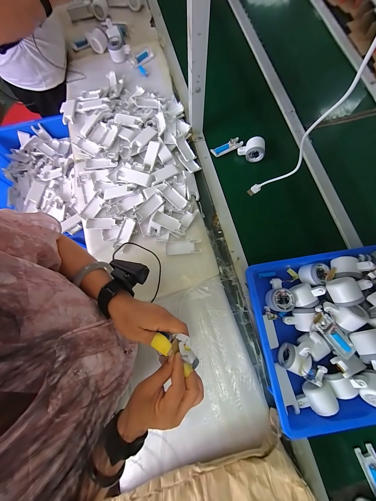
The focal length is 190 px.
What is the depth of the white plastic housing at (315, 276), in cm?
50.6
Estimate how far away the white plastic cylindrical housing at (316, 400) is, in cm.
43.0
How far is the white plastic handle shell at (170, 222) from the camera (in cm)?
55.8
